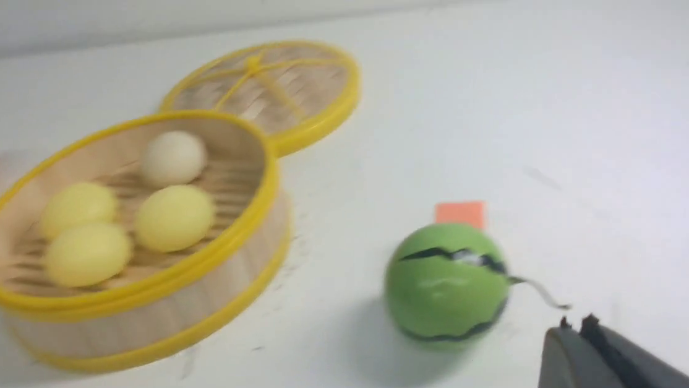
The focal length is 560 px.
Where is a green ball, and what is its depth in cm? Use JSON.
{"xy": [447, 279], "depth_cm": 30.4}
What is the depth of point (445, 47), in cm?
65.5
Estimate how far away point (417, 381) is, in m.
0.335
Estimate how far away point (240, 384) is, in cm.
35.0
